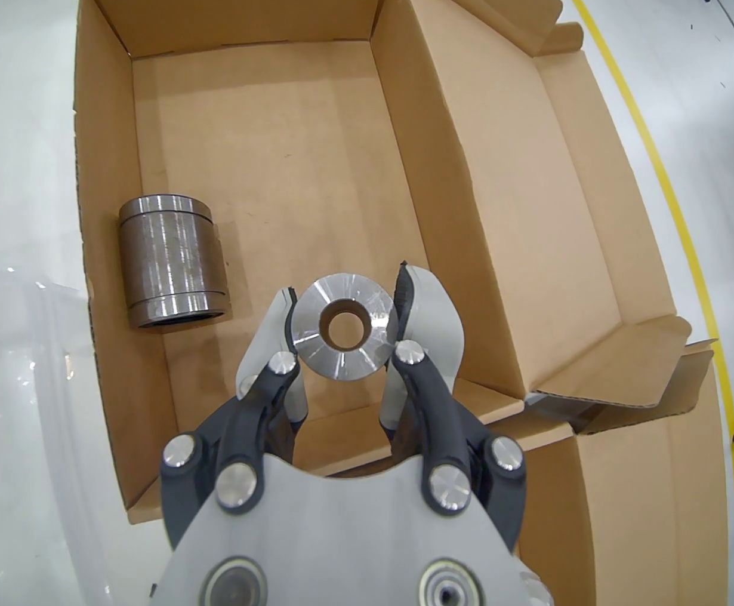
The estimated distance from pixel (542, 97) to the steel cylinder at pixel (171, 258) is 37.0 centimeters.
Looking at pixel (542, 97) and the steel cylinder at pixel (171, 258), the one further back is pixel (542, 97).
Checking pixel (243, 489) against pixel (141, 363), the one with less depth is pixel (243, 489).
